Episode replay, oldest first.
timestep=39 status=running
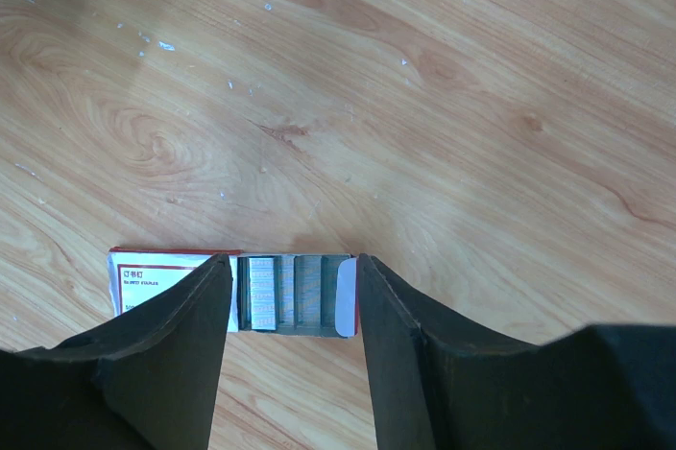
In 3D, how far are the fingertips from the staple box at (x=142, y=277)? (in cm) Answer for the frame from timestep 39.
The staple box at (x=142, y=277) is located 9.5 cm from the end effector's fingertips.
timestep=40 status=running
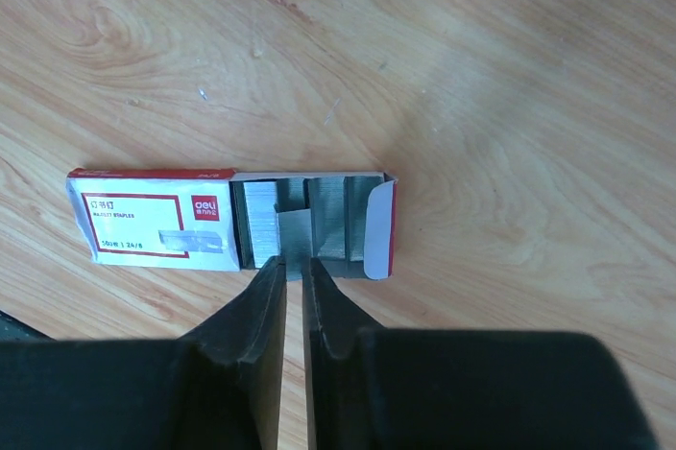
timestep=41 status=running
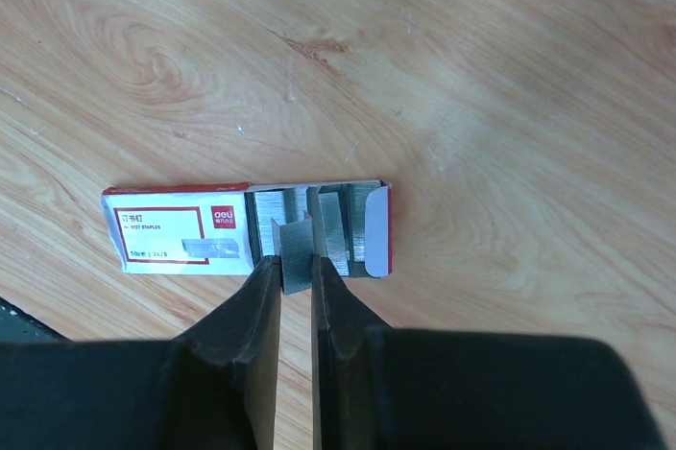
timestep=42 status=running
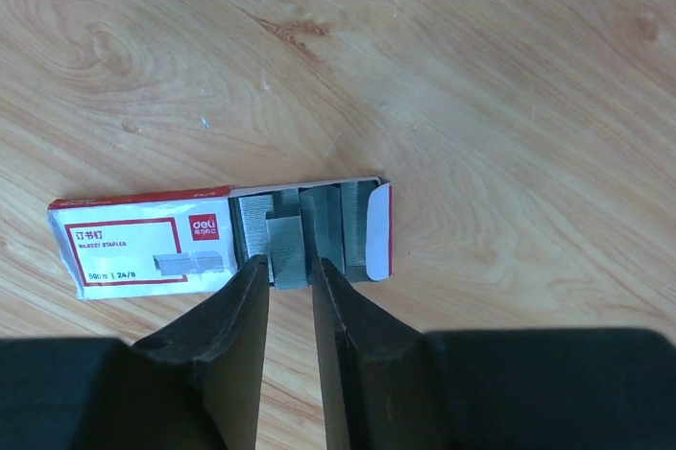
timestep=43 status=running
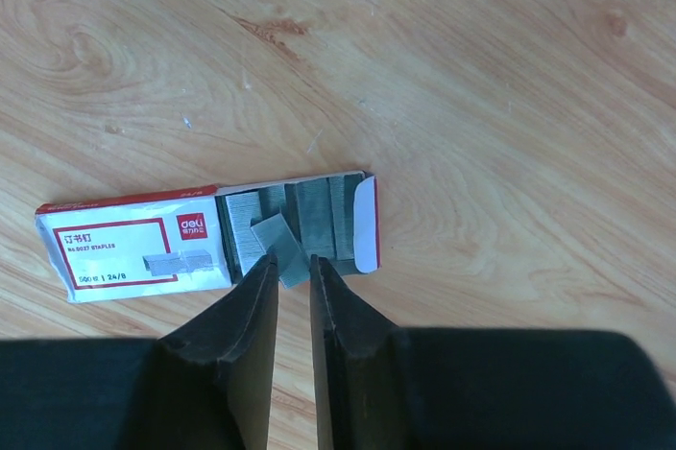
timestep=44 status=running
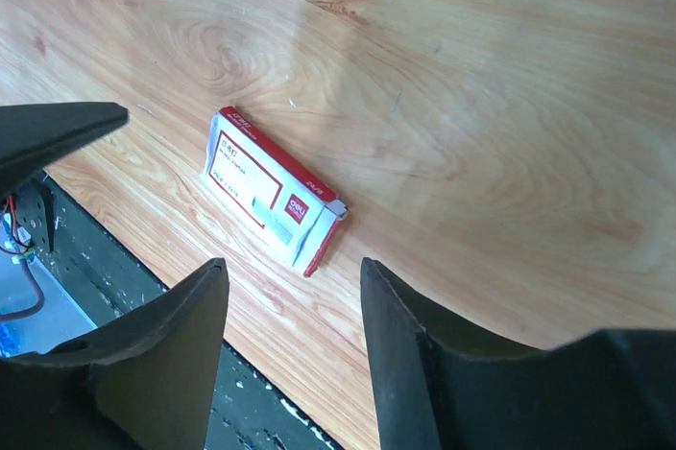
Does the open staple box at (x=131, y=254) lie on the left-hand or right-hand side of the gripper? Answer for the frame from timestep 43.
To center on the open staple box at (x=131, y=254), the arm must translate left.
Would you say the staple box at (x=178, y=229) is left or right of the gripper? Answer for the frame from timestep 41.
The staple box at (x=178, y=229) lies to the gripper's left.
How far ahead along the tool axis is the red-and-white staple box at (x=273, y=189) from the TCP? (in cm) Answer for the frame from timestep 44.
Along the tool axis, the red-and-white staple box at (x=273, y=189) sits beyond the tool tip by 4.1 cm.
